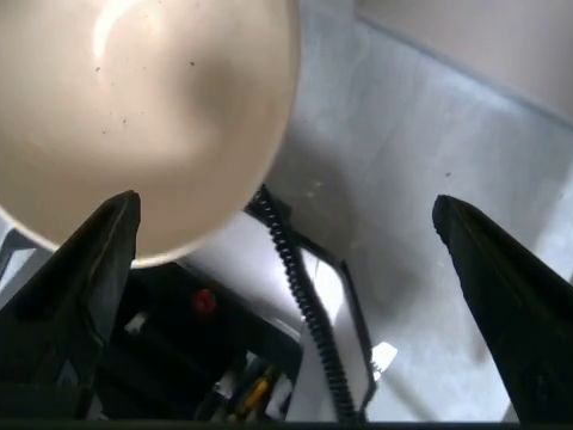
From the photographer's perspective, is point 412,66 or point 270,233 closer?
point 270,233

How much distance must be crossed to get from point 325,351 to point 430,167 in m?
0.363

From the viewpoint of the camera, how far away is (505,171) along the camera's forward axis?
0.630 meters

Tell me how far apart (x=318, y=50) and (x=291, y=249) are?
1.256 ft

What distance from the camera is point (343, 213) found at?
0.672 meters

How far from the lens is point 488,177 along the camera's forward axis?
634 millimetres

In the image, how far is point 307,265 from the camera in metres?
0.437

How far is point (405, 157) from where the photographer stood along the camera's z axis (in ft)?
2.131

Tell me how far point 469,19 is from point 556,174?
0.939 feet

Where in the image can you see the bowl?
(109,106)

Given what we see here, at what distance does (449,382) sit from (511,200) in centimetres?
31.6

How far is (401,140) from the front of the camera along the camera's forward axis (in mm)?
647

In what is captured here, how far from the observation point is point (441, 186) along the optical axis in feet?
2.114

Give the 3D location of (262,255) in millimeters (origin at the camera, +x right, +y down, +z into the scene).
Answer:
(-29, 45, 443)

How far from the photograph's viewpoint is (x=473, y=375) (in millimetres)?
663

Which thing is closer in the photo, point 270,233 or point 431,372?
point 270,233

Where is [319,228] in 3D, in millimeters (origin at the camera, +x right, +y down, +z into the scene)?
(55, 23, 680)
